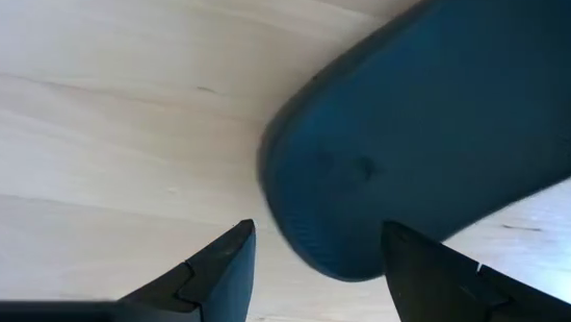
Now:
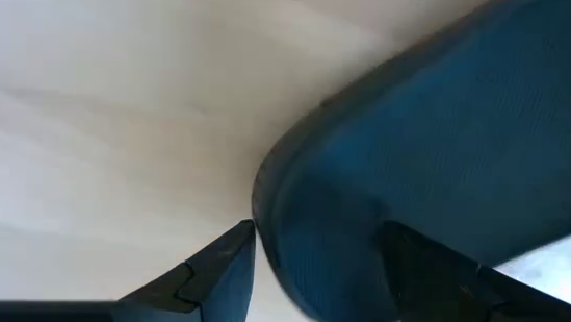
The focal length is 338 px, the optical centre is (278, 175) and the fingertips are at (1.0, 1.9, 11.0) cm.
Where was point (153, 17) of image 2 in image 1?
[158, 14]
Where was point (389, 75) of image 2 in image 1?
[368, 48]
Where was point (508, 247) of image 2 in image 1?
[503, 194]
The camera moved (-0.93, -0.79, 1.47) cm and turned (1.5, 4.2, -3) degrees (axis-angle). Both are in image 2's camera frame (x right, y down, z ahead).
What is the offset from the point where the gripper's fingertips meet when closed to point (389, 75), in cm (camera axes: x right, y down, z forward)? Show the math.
Match in image 1: (368, 48)
Lens distortion: small
With the camera's turn undone = (368, 48) rotated by (-1.5, -4.2, 3) degrees = (347, 64)
Shift in x = 347 - 389 = -42 px
Pixels from centre = 347 - 278 = 69 px
Depth = (focal length * move right - pixels from centre * move ahead) / shift = (338 * (-0.93) - 69 * 1.47) / (-42) = (-314.34 - 101.43) / (-42) = -415.77 / (-42) = 9.9 cm
Right of the camera = (x - centre x) * depth / focal length = (389 - 278) * 9.9 / 338 = 3.3 cm
Down from the camera = (y - centre y) * depth / focal length = (75 - 175) * 9.9 / 338 = -2.9 cm
From the fingertips = (right, down, depth) - fingertips = (3.3, -2.9, 9.9) - (1.0, 1.9, 11.0) = (2.3, -4.8, -1.1) cm
Between the fingers? no
